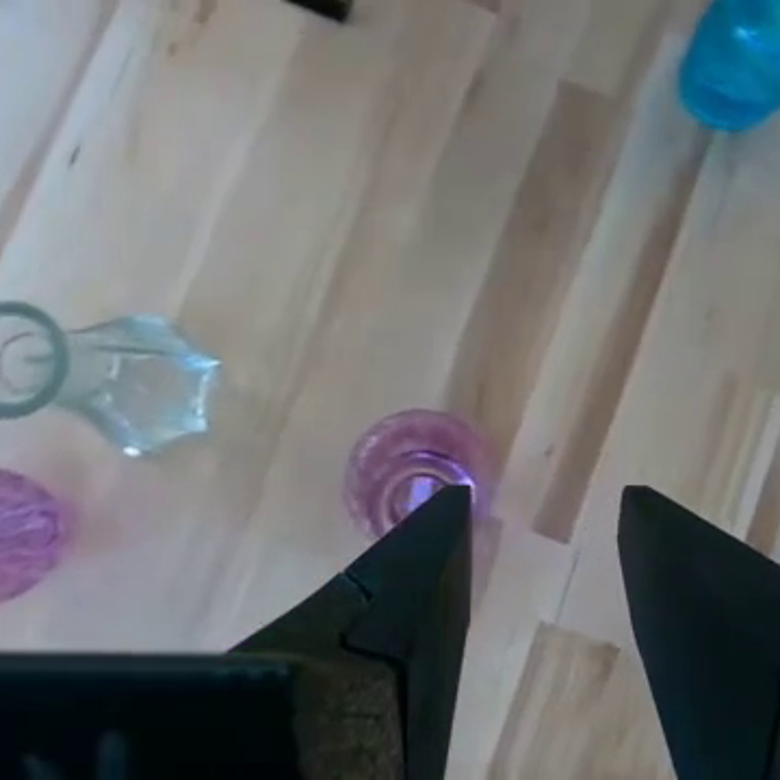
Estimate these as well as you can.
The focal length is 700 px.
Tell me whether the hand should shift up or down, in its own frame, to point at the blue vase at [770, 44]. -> Shift up.
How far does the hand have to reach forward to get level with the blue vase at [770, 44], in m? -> Around 0.24 m to go.
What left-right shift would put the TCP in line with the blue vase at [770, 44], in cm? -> I'd say 11 cm right.
